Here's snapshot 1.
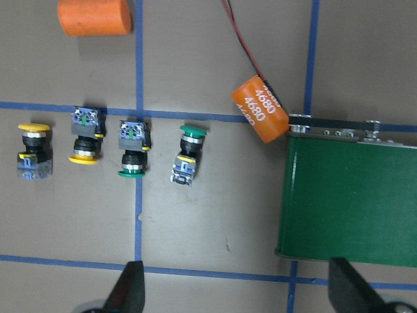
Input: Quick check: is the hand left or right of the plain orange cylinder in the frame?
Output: right
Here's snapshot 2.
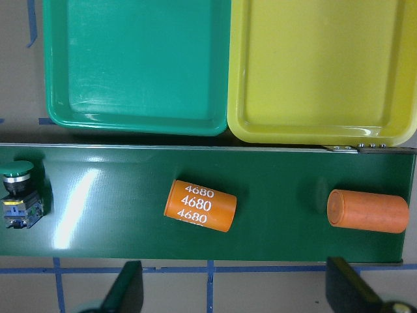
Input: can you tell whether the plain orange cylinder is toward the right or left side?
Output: right
